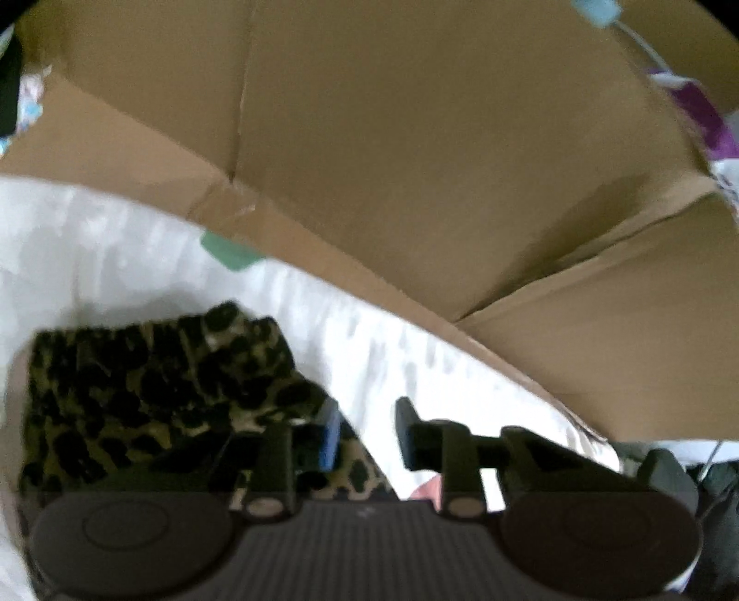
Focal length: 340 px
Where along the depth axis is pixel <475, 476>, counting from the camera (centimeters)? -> 7.1 centimeters.
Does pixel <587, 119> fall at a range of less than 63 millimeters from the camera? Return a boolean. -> False
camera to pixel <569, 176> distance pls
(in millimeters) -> 149 millimeters.
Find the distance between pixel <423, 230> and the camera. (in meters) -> 0.239 meters.
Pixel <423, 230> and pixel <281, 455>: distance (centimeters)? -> 19.7 centimeters.
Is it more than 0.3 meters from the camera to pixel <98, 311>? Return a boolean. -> False
